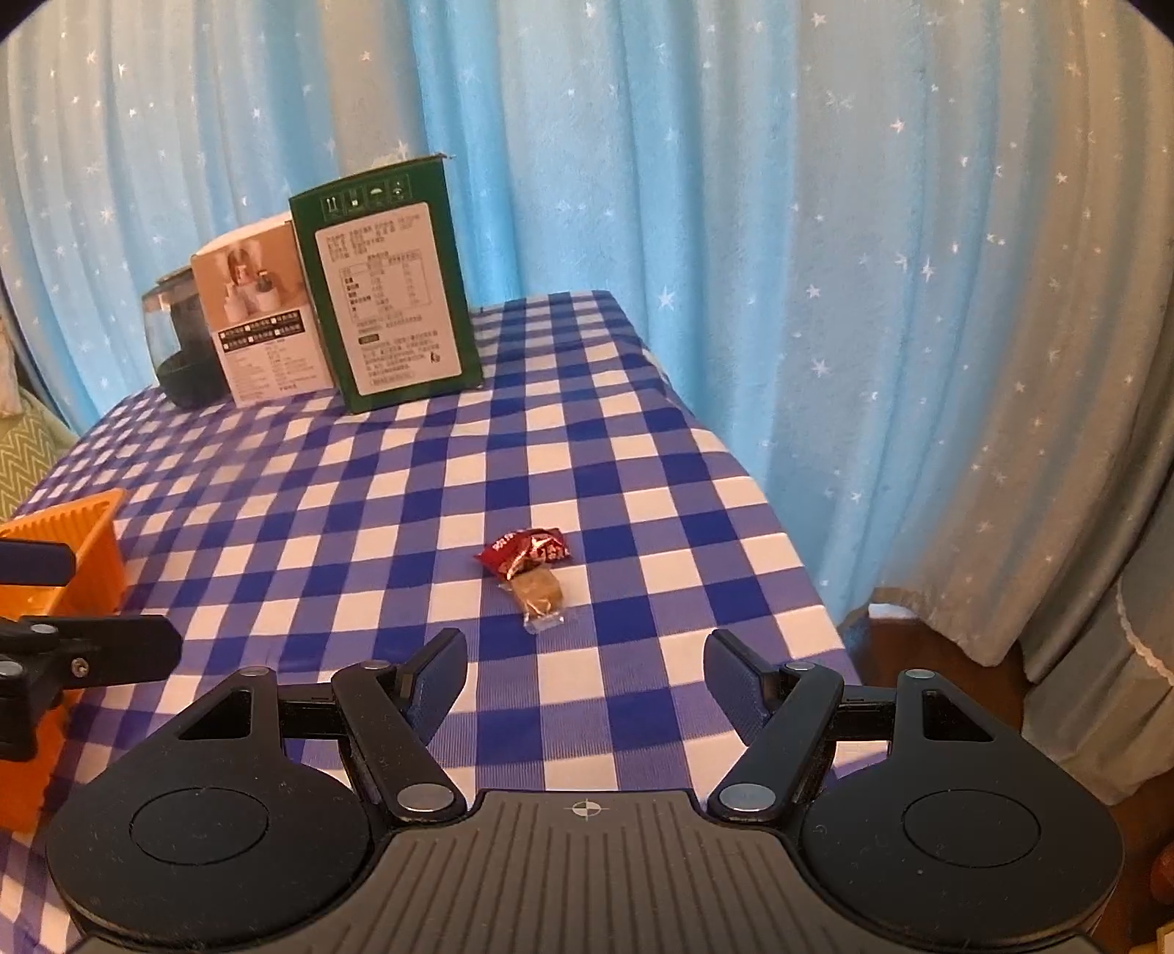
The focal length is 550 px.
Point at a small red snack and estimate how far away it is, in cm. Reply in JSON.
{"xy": [519, 551], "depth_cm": 28.2}
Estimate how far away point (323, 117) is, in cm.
61.2
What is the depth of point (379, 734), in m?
0.07
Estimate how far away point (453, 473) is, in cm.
36.0
